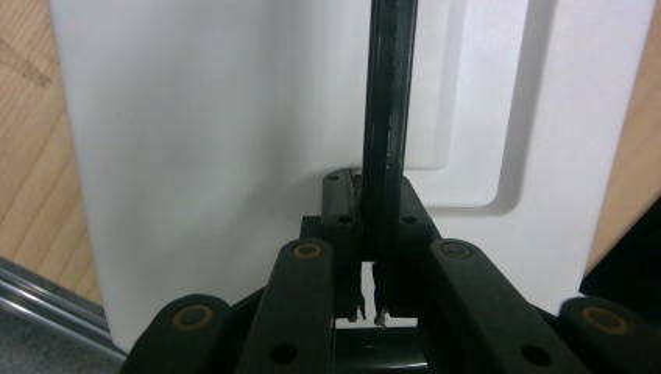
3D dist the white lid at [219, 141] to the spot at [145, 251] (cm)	6.3
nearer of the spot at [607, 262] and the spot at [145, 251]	spot at [145, 251]
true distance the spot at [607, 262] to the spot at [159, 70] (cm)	23.6
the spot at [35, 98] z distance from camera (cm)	13.6
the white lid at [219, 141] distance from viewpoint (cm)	13.7
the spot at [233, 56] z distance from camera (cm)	12.4
